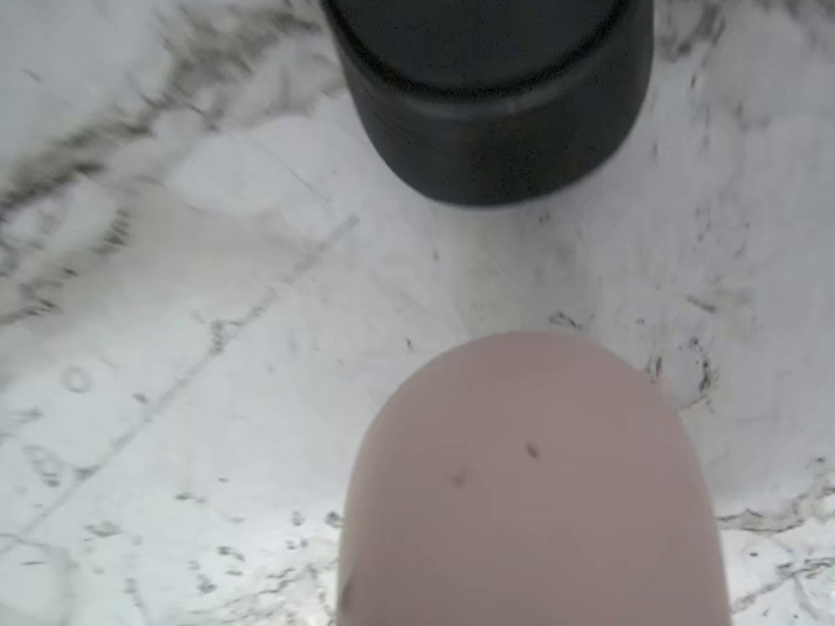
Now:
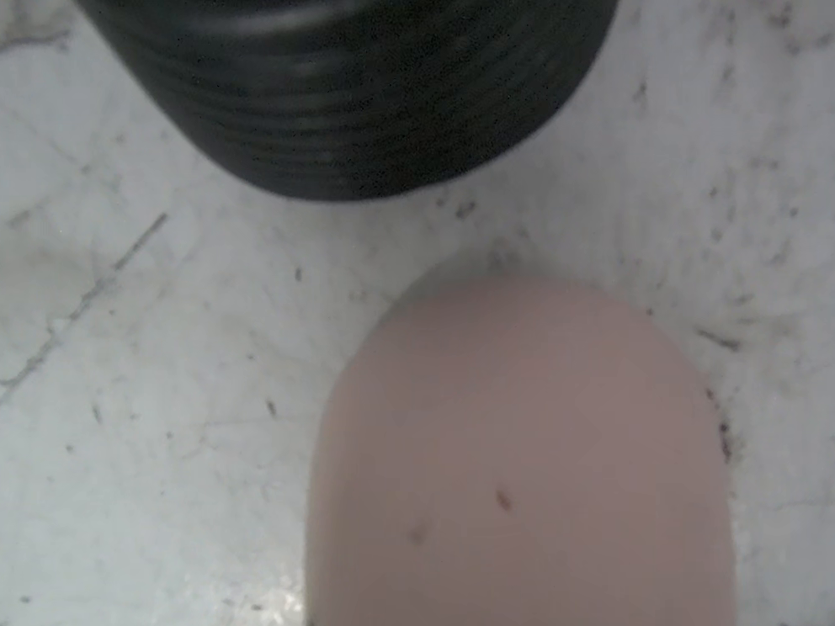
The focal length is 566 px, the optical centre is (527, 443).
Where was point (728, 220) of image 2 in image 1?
[707, 229]
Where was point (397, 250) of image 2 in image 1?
[499, 242]
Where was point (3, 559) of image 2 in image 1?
[212, 449]
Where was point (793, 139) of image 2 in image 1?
[745, 181]
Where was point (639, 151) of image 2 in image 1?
[652, 186]
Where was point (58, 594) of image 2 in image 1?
[246, 475]
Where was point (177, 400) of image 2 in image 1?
[347, 338]
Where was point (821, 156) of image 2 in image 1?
[763, 192]
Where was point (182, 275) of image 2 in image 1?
[361, 255]
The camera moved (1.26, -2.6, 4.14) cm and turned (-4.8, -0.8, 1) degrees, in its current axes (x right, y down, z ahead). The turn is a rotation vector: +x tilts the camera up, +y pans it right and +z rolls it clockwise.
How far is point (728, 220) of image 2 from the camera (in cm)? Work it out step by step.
In image 1: (707, 229)
Lens distortion: small, but non-square pixels can throw off triangulation
Depth ≈ 7.6 cm
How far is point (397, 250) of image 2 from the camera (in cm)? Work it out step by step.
In image 1: (499, 242)
Lens distortion: small, but non-square pixels can throw off triangulation
Depth ≈ 7.7 cm
